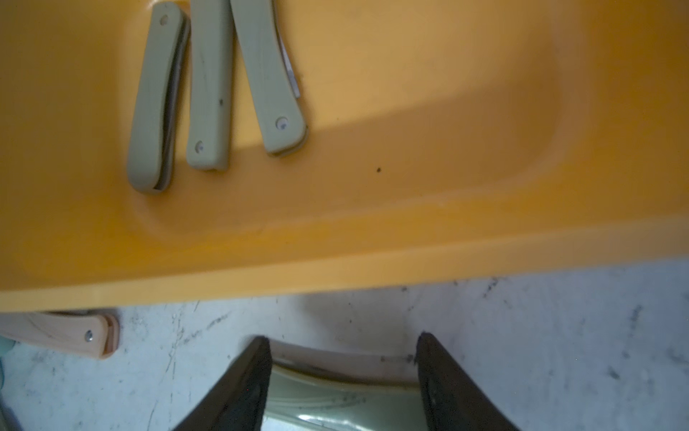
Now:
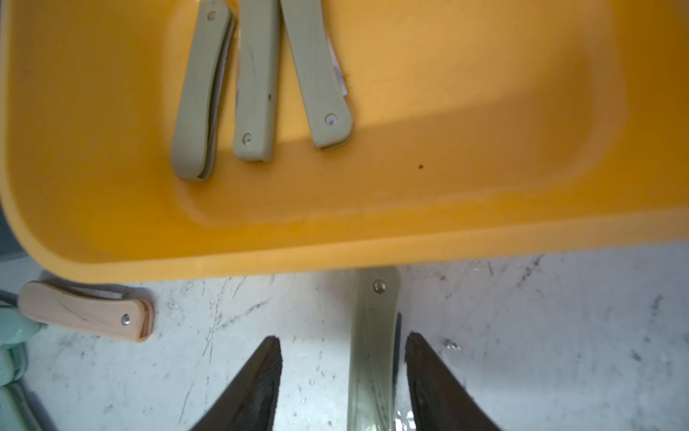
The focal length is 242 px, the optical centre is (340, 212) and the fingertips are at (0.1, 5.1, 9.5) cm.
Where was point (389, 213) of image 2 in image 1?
[347, 220]
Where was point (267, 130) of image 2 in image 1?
[219, 137]
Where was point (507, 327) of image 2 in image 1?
[474, 341]
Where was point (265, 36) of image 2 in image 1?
[215, 38]
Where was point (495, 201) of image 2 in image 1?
[456, 205]
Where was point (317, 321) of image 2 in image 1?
[277, 335]
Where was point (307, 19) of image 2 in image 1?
[256, 19]
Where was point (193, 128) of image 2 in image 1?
[147, 137]
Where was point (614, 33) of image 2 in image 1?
[580, 16]
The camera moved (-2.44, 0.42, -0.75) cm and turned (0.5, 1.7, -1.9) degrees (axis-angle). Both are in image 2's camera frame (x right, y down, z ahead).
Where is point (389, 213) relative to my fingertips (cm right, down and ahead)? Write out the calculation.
In image 1: (347, 220)
Lens distortion: small
With the camera's turn undone = (347, 220) rotated by (-0.5, -1.7, 1.9) degrees = (340, 222)
Disparity in x = 340 - 389 = -49 px
Pixels from centre = 340 - 340 = 0 px
Depth = (focal length * move right - pixels from centre * move ahead) / disparity = (242 * (-2.44) - 0 * (-0.75)) / (-49) = (-590.48 - 0) / (-49) = -590.48 / (-49) = 12.1 cm
Right of the camera = (x - centre x) * depth / focal length = (389 - 340) * 12.1 / 242 = 2.4 cm
Down from the camera = (y - centre y) * depth / focal length = (213 - 212) * 12.1 / 242 = 0.0 cm
Offset = (right, down, depth) - fingertips = (2.4, 0.0, 12.1) - (0.1, 5.1, 9.5) = (2.3, -5.1, 2.6) cm
Between the fingers? no
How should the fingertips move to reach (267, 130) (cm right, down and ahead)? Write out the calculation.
In image 1: (219, 137)
Lens distortion: small
With the camera's turn undone = (219, 137) rotated by (-0.5, -1.7, 1.9) degrees = (213, 134)
Disparity in x = 213 - 267 = -54 px
Pixels from centre = 213 - 340 = -127 px
Depth = (focal length * move right - pixels from centre * move ahead) / disparity = (242 * (-2.44) - (-127) * (-0.75)) / (-54) = (-590.48 - 95.25) / (-54) = -685.73 / (-54) = 12.7 cm
Right of the camera ≈ -3.8 cm
Down from the camera ≈ -4.0 cm
Offset = (right, down, depth) - fingertips = (-3.8, -4.0, 12.7) - (0.1, 5.1, 9.5) = (-3.9, -9.1, 3.2) cm
Between the fingers? no
